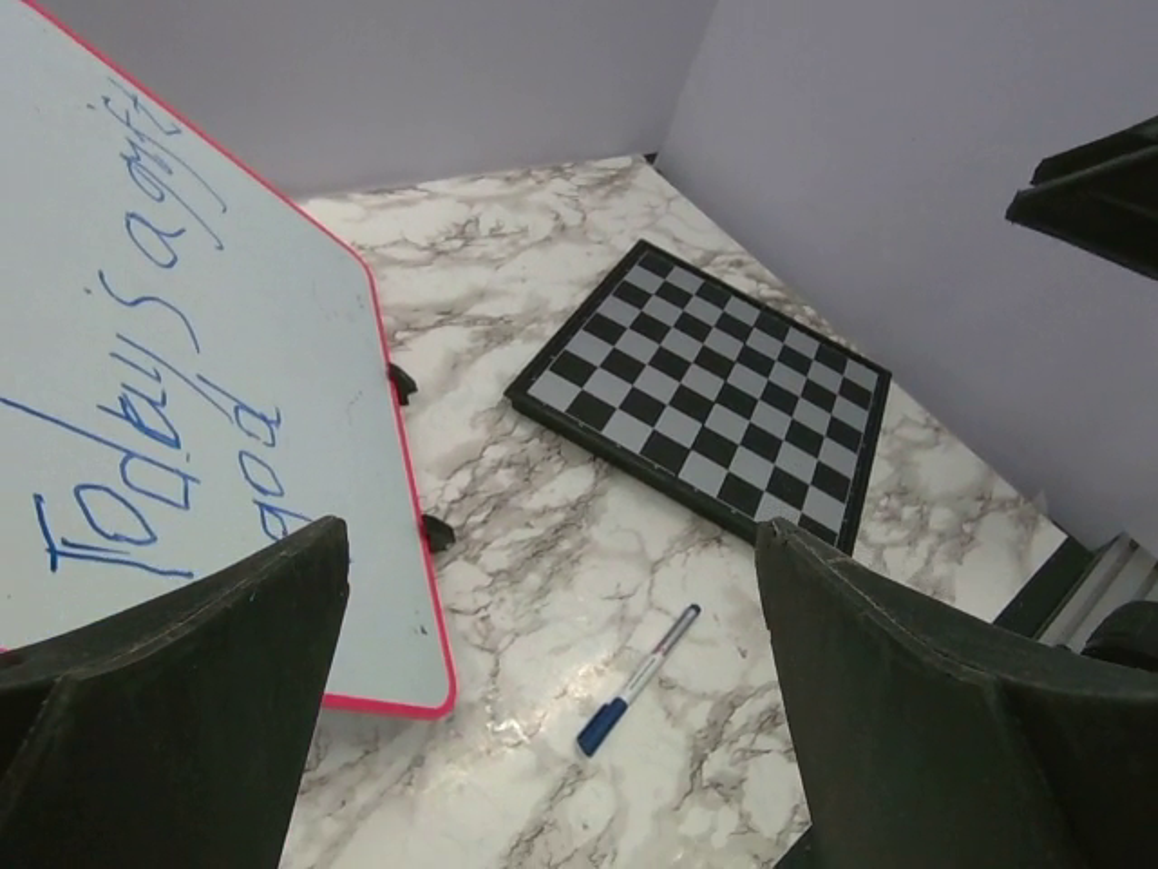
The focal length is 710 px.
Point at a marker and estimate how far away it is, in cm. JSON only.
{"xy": [592, 734], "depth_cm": 44.3}
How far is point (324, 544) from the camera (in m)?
0.13
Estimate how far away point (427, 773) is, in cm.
40.7
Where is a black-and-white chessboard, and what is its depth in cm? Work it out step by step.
Position in the image: (717, 399)
Opposite edges: (569, 320), (865, 481)
Apparent span = √((865 - 569)² + (481 - 320)²) = 337 px
Actual span ≈ 31.2 cm
Distance from the camera = focal length · actual span / apparent span = 710 · 31.2 / 337 = 65.7 cm
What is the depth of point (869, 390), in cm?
74.2
